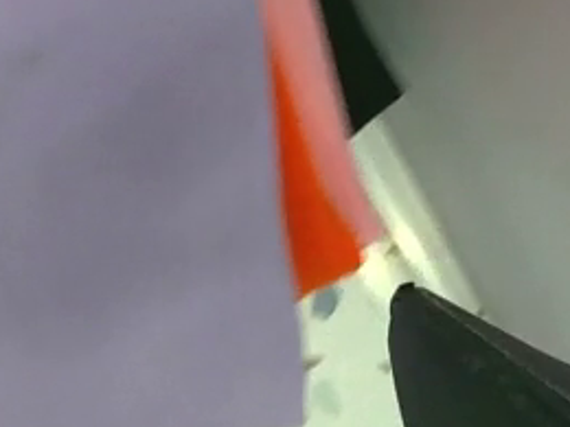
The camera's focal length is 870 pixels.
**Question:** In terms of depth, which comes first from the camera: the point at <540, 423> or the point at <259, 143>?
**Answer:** The point at <540, 423>.

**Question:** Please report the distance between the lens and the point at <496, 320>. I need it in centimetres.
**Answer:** 37.1 cm.

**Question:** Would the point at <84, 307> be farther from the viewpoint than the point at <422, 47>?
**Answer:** Nope.

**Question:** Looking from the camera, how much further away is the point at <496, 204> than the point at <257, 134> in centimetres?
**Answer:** 9.2 cm.

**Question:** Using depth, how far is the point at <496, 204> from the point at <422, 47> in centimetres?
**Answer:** 6.5 cm.

